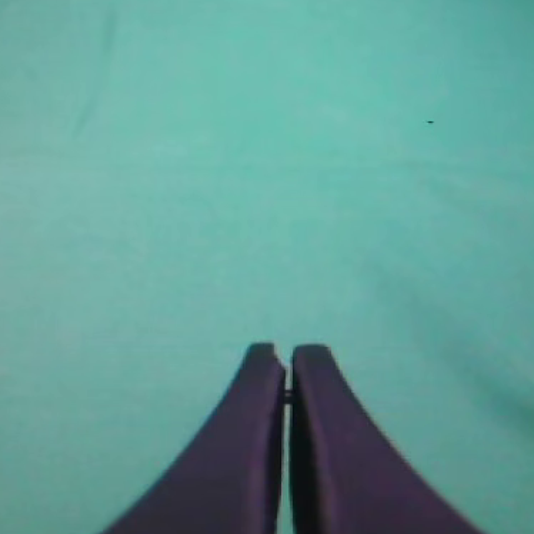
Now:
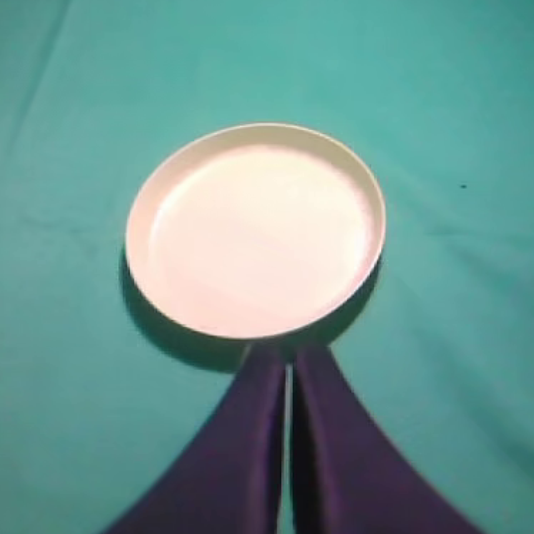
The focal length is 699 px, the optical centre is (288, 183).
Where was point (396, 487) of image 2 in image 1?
on the gripper
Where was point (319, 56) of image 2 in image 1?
[263, 18]
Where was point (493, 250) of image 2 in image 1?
[472, 182]
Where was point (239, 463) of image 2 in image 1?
on the gripper
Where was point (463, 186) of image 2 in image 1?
[431, 124]
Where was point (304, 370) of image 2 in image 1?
on the gripper
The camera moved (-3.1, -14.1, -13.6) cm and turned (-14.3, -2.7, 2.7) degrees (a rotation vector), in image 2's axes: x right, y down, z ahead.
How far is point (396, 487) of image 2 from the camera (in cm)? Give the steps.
In image 1: it moves with the camera, so can't triangulate
Depth ≈ 7.5 cm
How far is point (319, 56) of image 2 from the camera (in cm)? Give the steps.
In image 1: (263, 18)
Lens distortion: small
With the camera's turn undone = (263, 18) rotated by (14.3, 2.7, -2.7) degrees = (282, -181)
Parallax in y = -181 − 56 = -237 px
Pixels from centre = -181 − 183 = -364 px
Depth = (focal length × move down − pixels from centre × move ahead) ÷ parallax = (699 × (-14.1) − (-364) × (-13.6)) ÷ (-237) = (-9855.9 − 4950.4) ÷ (-237) = -14806.3 ÷ (-237) = 62.5 cm
